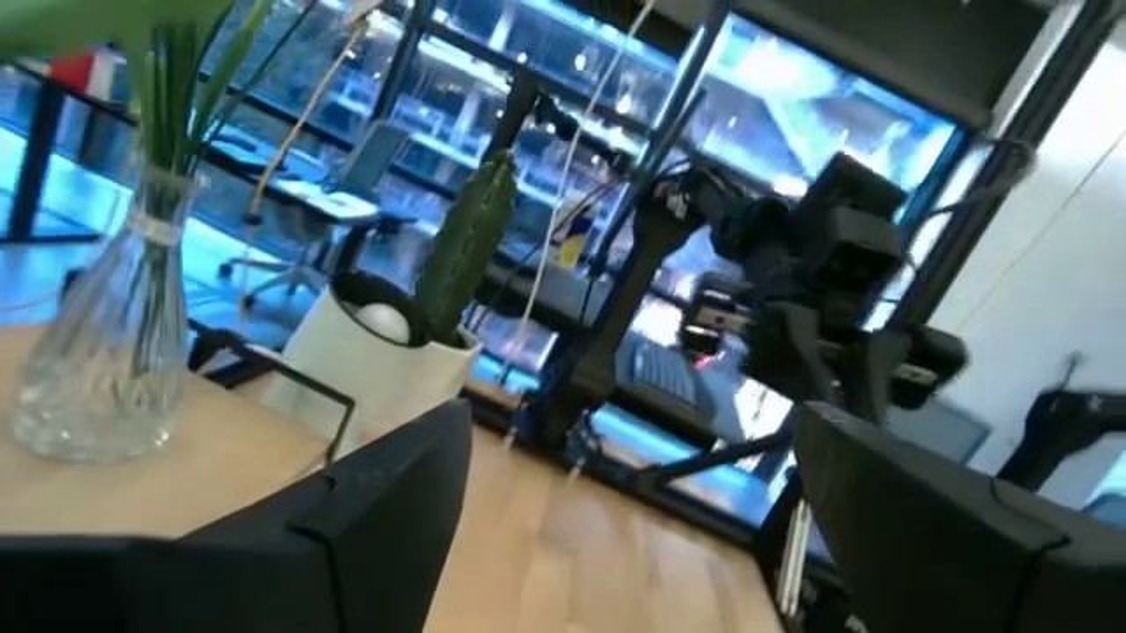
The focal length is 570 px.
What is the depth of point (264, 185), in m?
1.996
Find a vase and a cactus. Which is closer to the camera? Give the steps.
Vase: at (102, 378), depth ≈ 27.0 cm
Cactus: at (467, 243), depth ≈ 67.4 cm
Comparison: 27.0 < 67.4
Answer: vase
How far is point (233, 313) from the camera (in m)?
2.770
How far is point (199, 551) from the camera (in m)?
0.041
